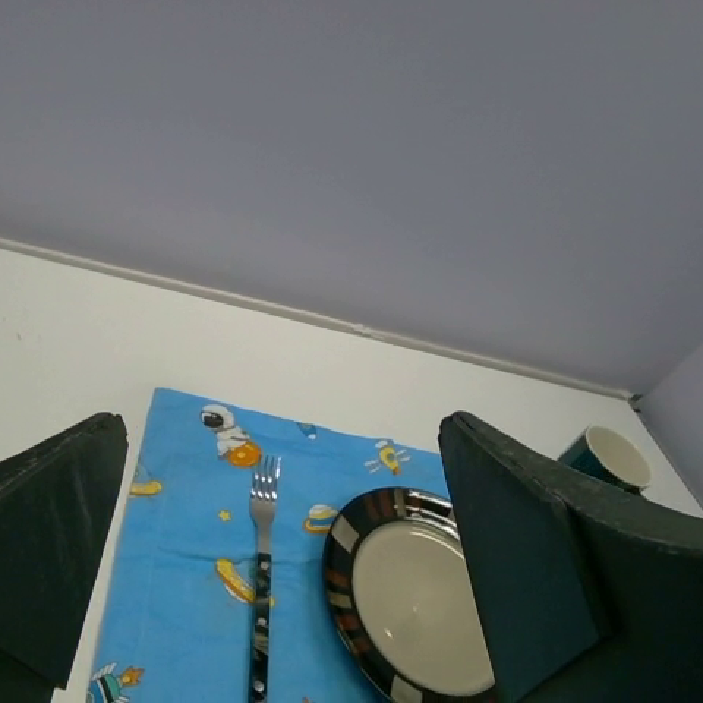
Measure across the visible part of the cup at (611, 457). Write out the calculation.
Real size ≈ 8.5 cm
Edges: (575, 440), (650, 476)
Size in pixels = √((650 − 575)² + (476 − 440)²) = 83 px
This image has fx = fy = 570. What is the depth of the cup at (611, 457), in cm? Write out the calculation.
Distance from the camera = focal length × real size ÷ size in pixels = 570 × 8.5 ÷ 83 = 58.4 cm
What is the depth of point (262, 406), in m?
0.620
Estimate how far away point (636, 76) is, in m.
0.612
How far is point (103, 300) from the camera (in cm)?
64.9
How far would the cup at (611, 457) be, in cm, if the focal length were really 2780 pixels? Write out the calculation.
Distance from the camera = focal length × real size ÷ size in pixels = 2780 × 8.5 ÷ 83 = 284.7 cm
